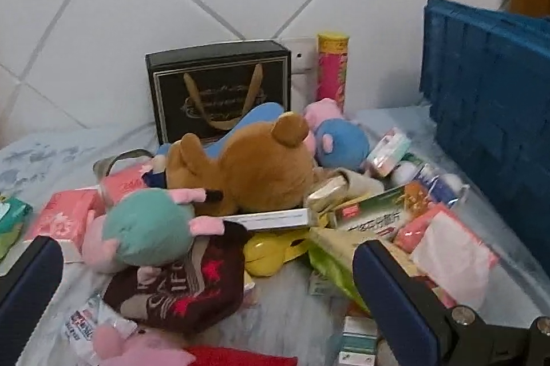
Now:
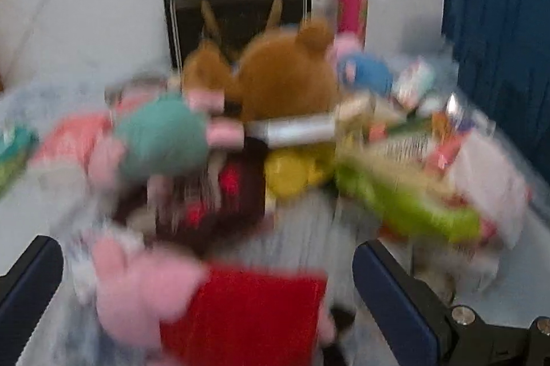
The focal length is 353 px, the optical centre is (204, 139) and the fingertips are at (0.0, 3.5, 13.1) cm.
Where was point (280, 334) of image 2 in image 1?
out of view
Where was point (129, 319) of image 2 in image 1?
out of view
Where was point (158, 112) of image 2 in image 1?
[146, 205]
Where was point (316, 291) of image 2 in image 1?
out of view
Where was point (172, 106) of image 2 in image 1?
[158, 198]
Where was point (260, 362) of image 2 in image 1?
out of view
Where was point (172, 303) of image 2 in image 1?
out of view
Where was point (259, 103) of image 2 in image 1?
[238, 191]
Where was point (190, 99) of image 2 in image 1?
[174, 190]
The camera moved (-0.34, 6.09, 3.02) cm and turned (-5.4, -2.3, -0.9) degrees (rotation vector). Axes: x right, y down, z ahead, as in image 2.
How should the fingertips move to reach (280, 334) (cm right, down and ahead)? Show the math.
Match in image 1: out of view, so can't triangulate
Depth ≈ 18.5 cm
Right of the camera ≈ 4.6 cm
Down from the camera ≈ 11.7 cm
From the fingertips = (right, down, depth) - fingertips = (4.6, 11.7, 18.5) - (0.0, 3.5, 13.1) = (4.6, 8.2, 5.4) cm
Between the fingers? no
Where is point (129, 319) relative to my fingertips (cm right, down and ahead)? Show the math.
Match in image 1: out of view, so can't triangulate
Depth ≈ 23.4 cm
Right of the camera ≈ -5.6 cm
Down from the camera ≈ 13.4 cm
From the fingertips = (right, down, depth) - fingertips = (-5.6, 13.4, 23.4) - (0.0, 3.5, 13.1) = (-5.6, 9.9, 10.3) cm
Between the fingers? no
